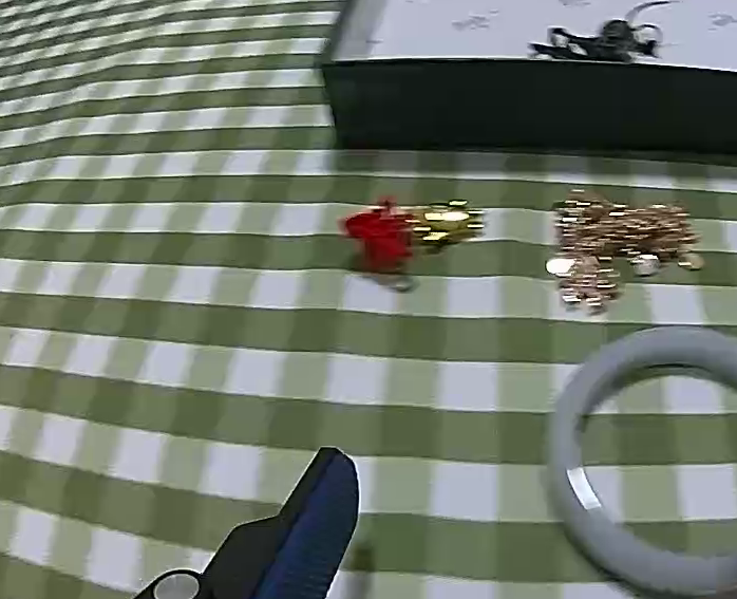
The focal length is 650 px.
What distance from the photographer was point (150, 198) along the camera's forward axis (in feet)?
0.755

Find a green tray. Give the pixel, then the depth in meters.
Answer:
[696, 112], 0.191 meters

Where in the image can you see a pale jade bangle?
(601, 513)

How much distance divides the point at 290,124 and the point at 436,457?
0.150 metres

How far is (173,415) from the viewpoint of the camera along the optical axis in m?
0.169

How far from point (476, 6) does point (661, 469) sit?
9.52 inches

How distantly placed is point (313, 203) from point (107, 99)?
0.146 m

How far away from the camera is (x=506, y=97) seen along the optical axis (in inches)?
7.95

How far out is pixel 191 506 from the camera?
0.498 feet

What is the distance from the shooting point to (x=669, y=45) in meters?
0.254

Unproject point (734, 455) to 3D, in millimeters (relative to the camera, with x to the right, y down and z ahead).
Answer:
(86, 39, 135)

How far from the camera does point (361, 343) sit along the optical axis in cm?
17.5

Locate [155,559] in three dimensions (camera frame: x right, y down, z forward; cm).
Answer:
(-5.5, 6.1, 14.4)

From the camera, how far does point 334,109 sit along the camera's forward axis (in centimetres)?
21.8

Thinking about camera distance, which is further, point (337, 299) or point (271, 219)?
point (271, 219)

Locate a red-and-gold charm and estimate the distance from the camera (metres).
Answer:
(400, 228), 0.188 metres

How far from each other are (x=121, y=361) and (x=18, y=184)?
5.03 inches

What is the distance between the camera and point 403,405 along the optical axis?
0.527 ft

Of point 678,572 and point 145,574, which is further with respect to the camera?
point 145,574

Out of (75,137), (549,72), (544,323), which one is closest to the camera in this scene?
(544,323)

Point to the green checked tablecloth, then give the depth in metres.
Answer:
[126,323], 0.193 metres
